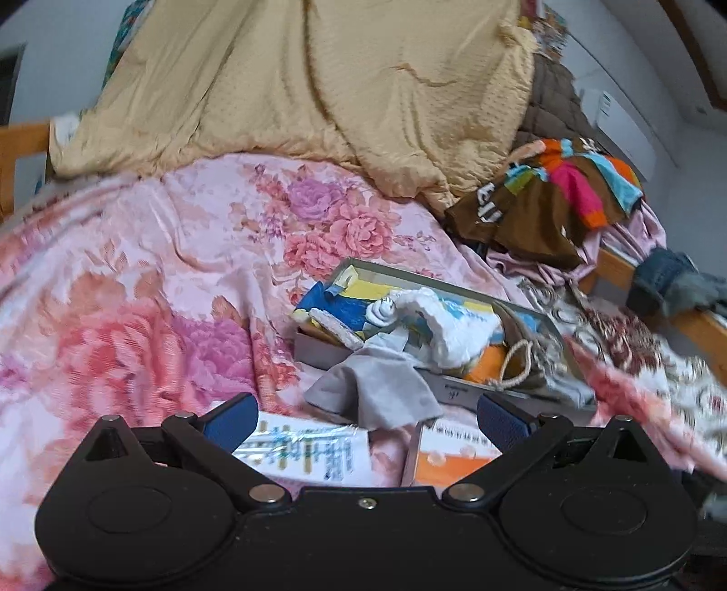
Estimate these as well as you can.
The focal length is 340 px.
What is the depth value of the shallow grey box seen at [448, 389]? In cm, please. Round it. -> 32
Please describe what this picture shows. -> A black gripper is positioned before a bed with pink floral bedding, on which lie a shallow box of assorted items, two small cartons and several heaped fabrics.
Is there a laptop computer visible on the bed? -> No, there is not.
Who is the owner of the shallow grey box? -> The owner of the box cannot be determined from the photograph.
